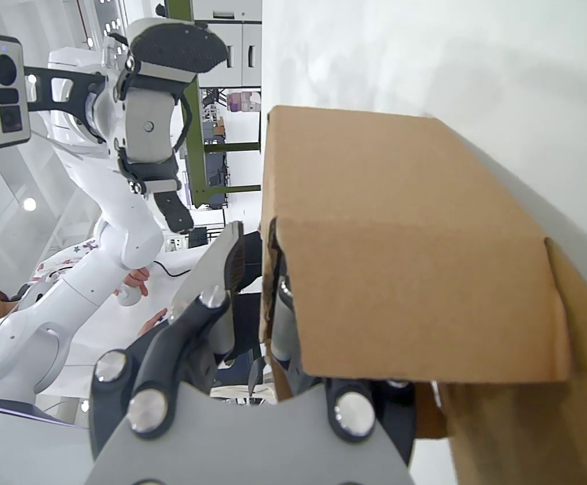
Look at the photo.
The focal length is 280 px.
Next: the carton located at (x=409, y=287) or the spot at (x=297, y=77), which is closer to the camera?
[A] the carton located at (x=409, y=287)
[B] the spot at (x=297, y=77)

A

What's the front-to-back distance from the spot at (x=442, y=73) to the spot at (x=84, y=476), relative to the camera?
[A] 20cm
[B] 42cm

A

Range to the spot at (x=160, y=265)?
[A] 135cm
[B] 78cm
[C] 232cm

B

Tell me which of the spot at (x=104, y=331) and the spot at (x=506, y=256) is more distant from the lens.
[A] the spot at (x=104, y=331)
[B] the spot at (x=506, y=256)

A

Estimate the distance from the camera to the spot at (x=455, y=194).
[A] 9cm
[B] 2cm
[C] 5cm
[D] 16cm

A

